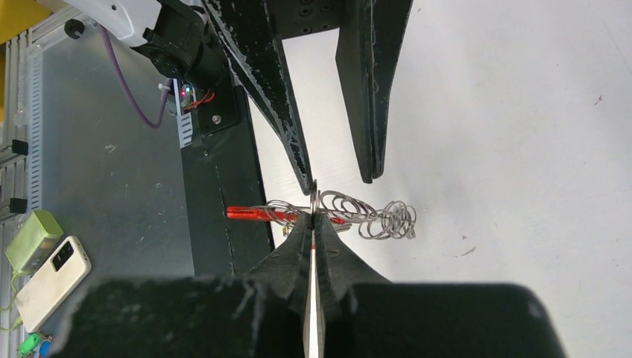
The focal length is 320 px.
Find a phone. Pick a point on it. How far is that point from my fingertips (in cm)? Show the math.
Where the fingertips would meet: pixel (313, 220), depth ~ 14.9 cm
Phone: pixel (66, 266), depth ~ 55.5 cm
Ahead = object depth - fingertip depth = 55.5 - 14.9 = 40.6 cm
Right of the fingertips ~ -43.4 cm
Down from the fingertips ~ 13.0 cm
Total distance = sqrt(ahead**2 + right**2 + down**2) = sqrt(40.6**2 + (-43.4)**2 + 13.0**2) = 60.8 cm
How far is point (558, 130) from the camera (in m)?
0.354
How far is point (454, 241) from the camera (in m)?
0.367
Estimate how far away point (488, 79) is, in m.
0.389
